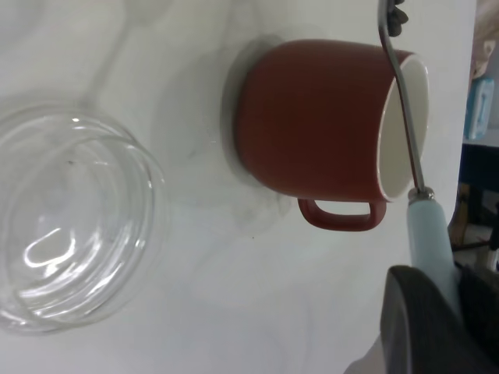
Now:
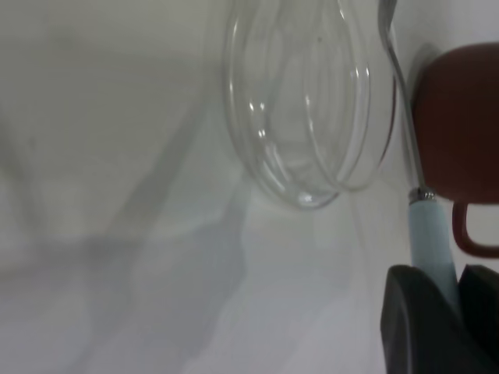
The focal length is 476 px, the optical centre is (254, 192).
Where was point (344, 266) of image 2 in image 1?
[166, 313]
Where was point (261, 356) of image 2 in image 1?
out of view
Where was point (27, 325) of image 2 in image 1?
out of view
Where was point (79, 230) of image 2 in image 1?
out of view
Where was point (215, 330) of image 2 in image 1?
out of view
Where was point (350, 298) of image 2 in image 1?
[182, 327]
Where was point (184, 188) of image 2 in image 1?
out of view
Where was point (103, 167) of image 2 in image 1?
out of view
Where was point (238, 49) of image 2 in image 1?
out of view
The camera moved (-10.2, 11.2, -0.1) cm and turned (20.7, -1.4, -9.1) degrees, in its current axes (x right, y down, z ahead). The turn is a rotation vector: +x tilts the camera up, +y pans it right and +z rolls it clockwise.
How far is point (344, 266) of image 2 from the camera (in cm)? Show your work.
Same point in image 1: (166, 313)
Lens distortion: small
Corrected for the turn = (166, 313) rotated by (-20.7, 1.4, 9.1) degrees = (128, 504)
Disparity in y = 504 - 266 = 238 px
Pixels from centre = 504 - 192 = 312 px
Depth = (focal length × move down - pixels from centre × move ahead) / disparity = (476 × 11.2 - 312 × (-0.1)) / 238 = (5331.2 - (-31.2)) / 238 = 5362.4 / 238 = 22.5 cm
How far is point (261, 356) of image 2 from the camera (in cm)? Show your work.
Same point in image 1: out of view, so can't triangulate
Estimated depth ≈ 18.1 cm
